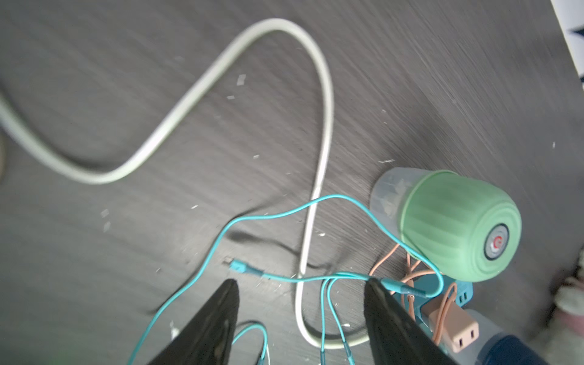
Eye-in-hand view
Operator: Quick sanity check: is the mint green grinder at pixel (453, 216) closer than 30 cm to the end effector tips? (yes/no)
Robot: Yes.
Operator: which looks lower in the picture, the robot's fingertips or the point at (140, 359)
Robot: The point at (140, 359).
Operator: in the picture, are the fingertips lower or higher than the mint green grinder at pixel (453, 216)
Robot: Lower.
